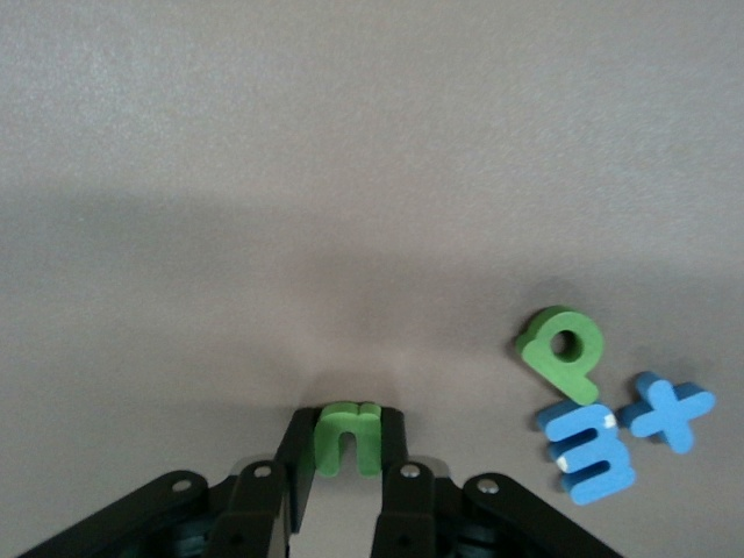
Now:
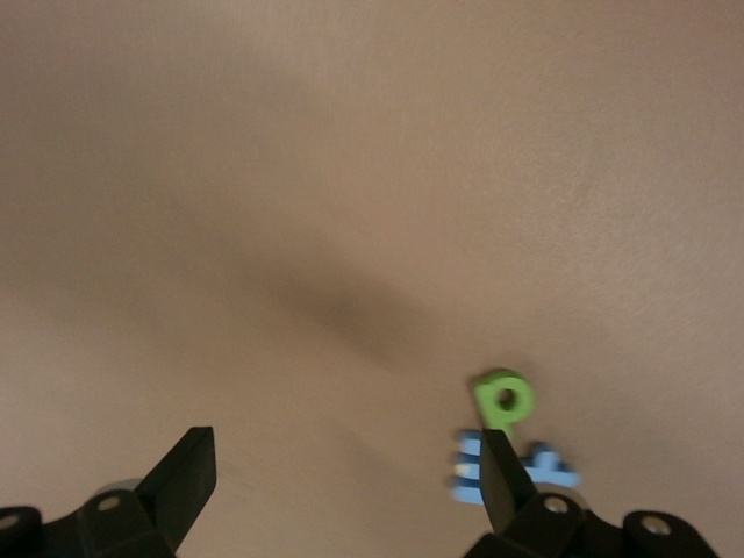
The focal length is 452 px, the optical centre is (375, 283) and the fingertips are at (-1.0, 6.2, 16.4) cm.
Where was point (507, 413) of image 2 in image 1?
[577, 363]
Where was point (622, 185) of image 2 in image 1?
out of view
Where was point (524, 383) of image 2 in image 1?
[575, 313]
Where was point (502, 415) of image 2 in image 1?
[574, 368]
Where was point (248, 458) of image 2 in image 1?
out of view
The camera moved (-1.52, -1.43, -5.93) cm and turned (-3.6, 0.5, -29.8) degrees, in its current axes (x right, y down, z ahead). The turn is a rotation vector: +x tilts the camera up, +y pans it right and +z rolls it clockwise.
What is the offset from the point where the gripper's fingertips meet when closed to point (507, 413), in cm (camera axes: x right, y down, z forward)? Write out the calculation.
In image 1: (577, 363)
Lens distortion: small
Corrected for the turn = (577, 363) rotated by (3.6, -0.5, 29.8) degrees = (511, 422)
Shift in y = 422 - 413 = 9 px, too small to triangulate
Depth ≈ 21.4 cm
Right of the camera = (x - centre x) * depth / focal length = (507 - 375) * 21.4 / 452 = 6.2 cm
Down from the camera = (y - centre y) * depth / focal length = (413 - 283) * 21.4 / 452 = 6.2 cm
From the fingertips = (right, down, depth) - fingertips = (6.2, 6.2, 21.4) - (-1.0, 6.2, 16.4) = (7.2, 0.0, 5.0) cm
Would closing now pinch that exact spot? no
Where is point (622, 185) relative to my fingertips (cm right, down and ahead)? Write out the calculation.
In image 1: out of view, so can't triangulate
Depth ≈ 19.4 cm
Right of the camera = (x - centre x) * depth / focal length = (622 - 375) * 19.4 / 452 = 10.6 cm
Down from the camera = (y - centre y) * depth / focal length = (185 - 283) * 19.4 / 452 = -4.2 cm
From the fingertips = (right, down, depth) - fingertips = (10.6, -4.2, 19.4) - (-1.0, 6.2, 16.4) = (11.6, -10.4, 3.0) cm
Would closing now pinch that exact spot? no
